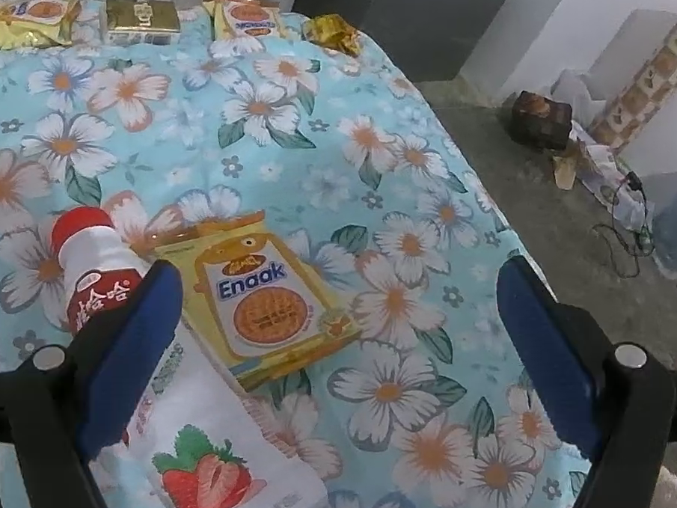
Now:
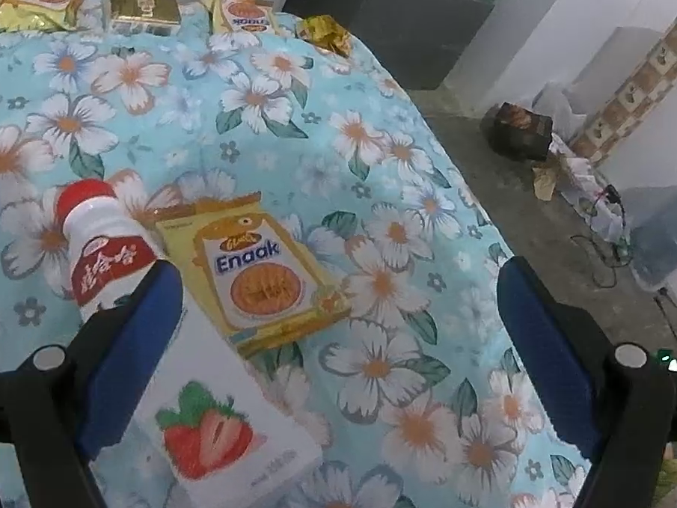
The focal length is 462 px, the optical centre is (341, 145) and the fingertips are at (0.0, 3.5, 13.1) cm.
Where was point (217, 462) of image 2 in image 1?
[215, 507]
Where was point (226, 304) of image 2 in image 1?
[229, 332]
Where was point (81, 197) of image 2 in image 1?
[76, 226]
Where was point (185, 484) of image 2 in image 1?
out of view
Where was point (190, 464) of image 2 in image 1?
[189, 507]
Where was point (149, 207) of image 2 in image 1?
[148, 231]
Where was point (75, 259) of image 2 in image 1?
[70, 292]
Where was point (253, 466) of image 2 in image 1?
out of view
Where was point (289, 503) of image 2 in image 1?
out of view
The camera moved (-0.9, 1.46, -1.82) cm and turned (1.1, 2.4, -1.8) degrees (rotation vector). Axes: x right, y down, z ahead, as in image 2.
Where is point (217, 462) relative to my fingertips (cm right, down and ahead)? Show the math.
Same point in image 1: (215, 507)
Lens distortion: too large to triangulate
Depth ≈ 14.3 cm
Right of the camera ≈ -4.8 cm
Down from the camera ≈ 12.3 cm
Offset = (right, down, depth) - fingertips = (-4.8, 12.3, 14.3) - (0.0, 3.5, 13.1) = (-4.8, 8.8, 1.2) cm
Between the fingers? no
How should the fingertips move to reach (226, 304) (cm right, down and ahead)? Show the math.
Same point in image 1: (229, 332)
Lens distortion: too large to triangulate
Depth ≈ 25.1 cm
Right of the camera ≈ -6.7 cm
Down from the camera ≈ 9.3 cm
Offset = (right, down, depth) - fingertips = (-6.7, 9.3, 25.1) - (0.0, 3.5, 13.1) = (-6.7, 5.8, 12.0) cm
Between the fingers? no
